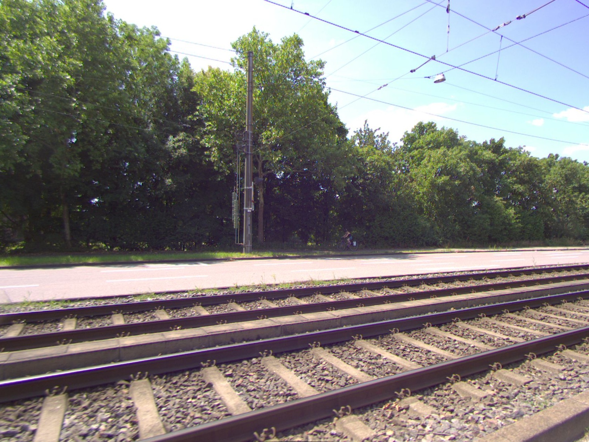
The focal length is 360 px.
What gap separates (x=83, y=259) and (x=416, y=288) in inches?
582

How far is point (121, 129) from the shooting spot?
72.1ft

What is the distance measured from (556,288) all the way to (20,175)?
26.6m

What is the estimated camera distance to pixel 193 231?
83.2ft

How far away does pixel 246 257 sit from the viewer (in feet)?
59.5

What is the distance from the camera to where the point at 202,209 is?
26.7m

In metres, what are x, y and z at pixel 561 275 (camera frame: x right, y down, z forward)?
(7.71, 1.51, 10.31)

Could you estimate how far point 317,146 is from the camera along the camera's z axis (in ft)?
74.7

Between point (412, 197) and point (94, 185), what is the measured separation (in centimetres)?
2775

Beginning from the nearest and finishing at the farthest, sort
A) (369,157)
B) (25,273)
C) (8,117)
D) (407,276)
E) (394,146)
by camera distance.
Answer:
(407,276) < (25,273) < (8,117) < (369,157) < (394,146)

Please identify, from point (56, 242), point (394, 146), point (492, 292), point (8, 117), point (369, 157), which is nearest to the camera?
point (492, 292)

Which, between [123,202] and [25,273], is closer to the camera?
[25,273]

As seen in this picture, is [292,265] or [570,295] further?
[292,265]

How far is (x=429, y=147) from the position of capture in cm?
3592

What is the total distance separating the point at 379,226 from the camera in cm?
3069

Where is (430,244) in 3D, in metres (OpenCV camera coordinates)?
(11.59, 1.94, 30.55)

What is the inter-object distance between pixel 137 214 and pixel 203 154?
5.76 m

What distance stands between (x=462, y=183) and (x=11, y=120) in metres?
34.3

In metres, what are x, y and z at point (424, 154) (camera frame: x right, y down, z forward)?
(13.10, -6.37, 36.29)

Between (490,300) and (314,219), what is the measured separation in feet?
74.5

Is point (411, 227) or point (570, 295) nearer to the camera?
point (570, 295)

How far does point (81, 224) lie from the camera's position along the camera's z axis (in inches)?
894

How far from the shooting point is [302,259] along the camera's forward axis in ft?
56.1
